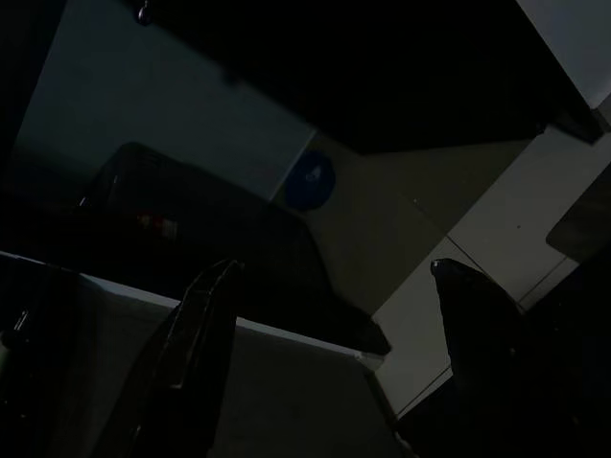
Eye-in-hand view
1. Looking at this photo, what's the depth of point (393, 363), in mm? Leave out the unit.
992
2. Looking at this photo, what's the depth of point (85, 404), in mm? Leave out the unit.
526
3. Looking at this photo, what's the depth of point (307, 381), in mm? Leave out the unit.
802
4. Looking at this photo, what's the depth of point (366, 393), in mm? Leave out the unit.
878
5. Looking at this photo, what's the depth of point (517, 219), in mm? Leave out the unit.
907
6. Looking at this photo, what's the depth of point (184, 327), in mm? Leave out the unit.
78
